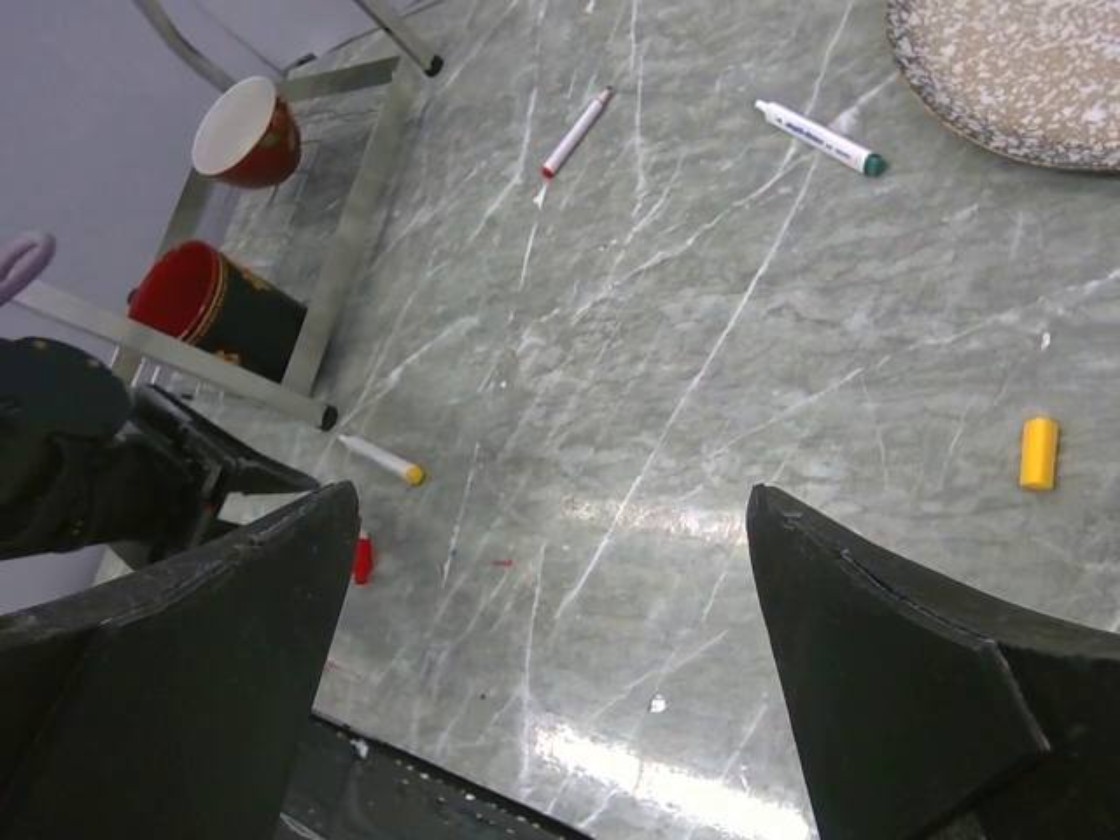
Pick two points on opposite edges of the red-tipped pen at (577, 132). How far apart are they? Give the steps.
Real size: about 8.9 cm
Edge pixels: (544, 177), (611, 87)
Size in the image = sqrt((611 - 544)^2 + (177 - 87)^2) = 112 px
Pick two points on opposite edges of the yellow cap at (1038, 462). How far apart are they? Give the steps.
Real size: about 3.3 cm
Edge pixels: (1037, 491), (1042, 417)
Size in the image = sqrt((1042 - 1037)^2 + (491 - 417)^2) = 74 px
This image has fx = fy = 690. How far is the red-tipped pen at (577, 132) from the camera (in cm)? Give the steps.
Distance from the camera = focal length * real size / size in the image = 690 * 8.9 / 112 = 54.8 cm
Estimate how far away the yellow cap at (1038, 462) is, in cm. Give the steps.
Distance from the camera = focal length * real size / size in the image = 690 * 3.3 / 74 = 30.8 cm
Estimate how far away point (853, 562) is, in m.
0.098
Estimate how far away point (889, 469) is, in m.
0.341
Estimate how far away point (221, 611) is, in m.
0.094
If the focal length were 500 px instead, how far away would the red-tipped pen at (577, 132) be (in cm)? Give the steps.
Distance from the camera = focal length * real size / size in the image = 500 * 8.9 / 112 = 39.7 cm
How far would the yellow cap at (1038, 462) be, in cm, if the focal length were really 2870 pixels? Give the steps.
Distance from the camera = focal length * real size / size in the image = 2870 * 3.3 / 74 = 128.0 cm
